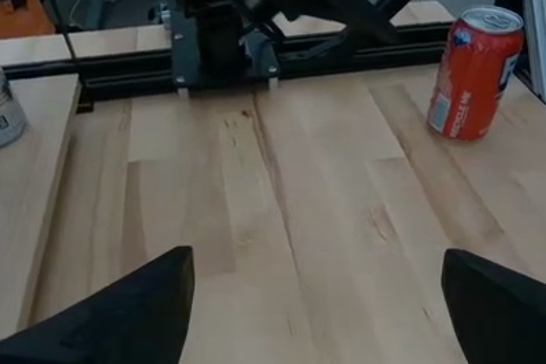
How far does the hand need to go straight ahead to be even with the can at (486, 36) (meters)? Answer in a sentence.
In the gripper's forward direction, the gap from the tips to the can at (486, 36) measures 0.312 meters.
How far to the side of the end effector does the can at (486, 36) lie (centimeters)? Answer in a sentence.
To be in line with the can at (486, 36), the fingertips should slide 15.9 centimeters right.
